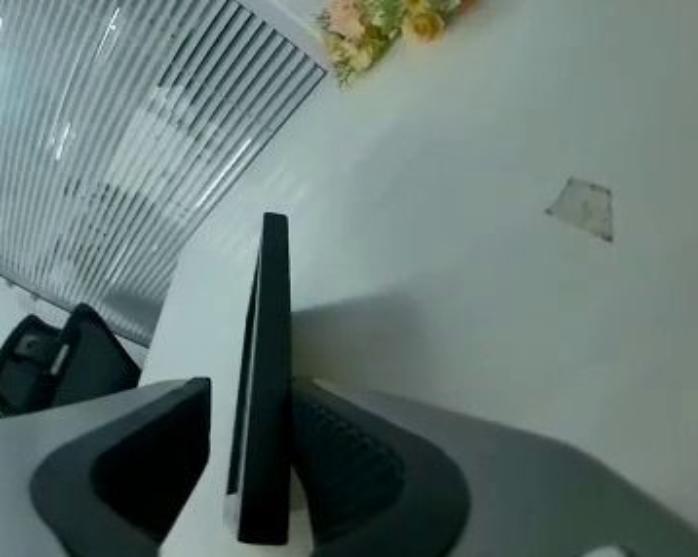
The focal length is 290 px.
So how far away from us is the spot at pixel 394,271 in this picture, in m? The distance between the lens and the spot at pixel 394,271 is 0.179 meters.
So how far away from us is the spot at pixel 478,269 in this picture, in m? The distance between the lens and the spot at pixel 478,269 is 0.143 meters.
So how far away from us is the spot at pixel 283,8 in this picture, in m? The distance between the lens and the spot at pixel 283,8 is 0.353 meters.
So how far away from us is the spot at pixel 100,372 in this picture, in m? The distance between the lens and the spot at pixel 100,372 is 0.681 meters.
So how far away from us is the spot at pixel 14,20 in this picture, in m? The distance between the lens and the spot at pixel 14,20 is 0.177 meters.
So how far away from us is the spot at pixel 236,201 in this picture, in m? The distance between the lens and the spot at pixel 236,201 is 0.489 meters.
